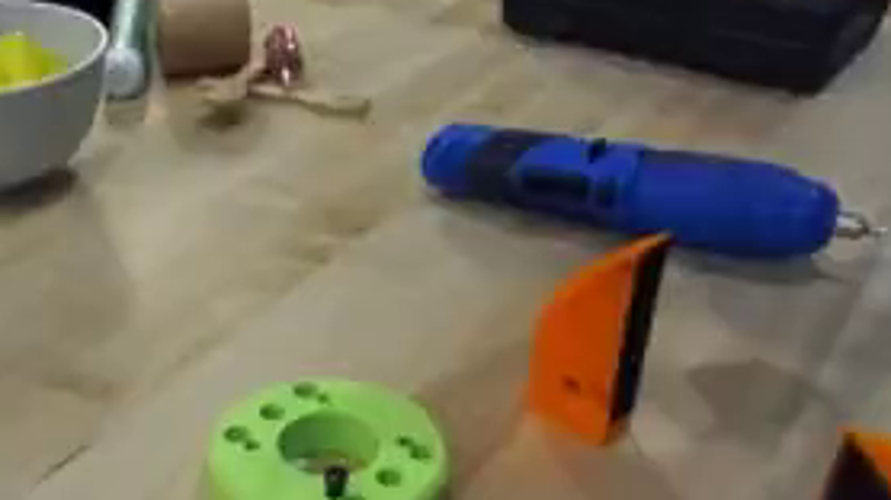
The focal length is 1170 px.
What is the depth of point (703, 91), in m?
0.755
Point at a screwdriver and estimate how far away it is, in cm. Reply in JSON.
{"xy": [735, 206], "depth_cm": 55.3}
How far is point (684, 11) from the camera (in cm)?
76.1
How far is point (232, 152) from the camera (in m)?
0.688
